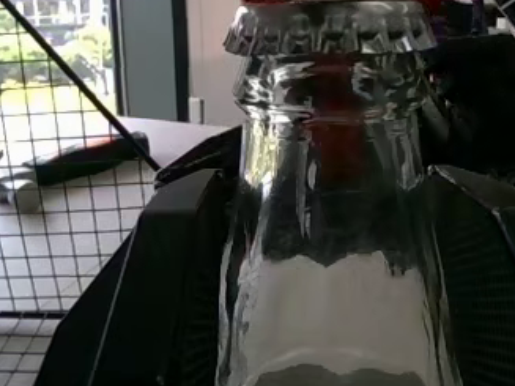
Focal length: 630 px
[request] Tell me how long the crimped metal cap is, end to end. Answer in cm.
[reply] 2.9
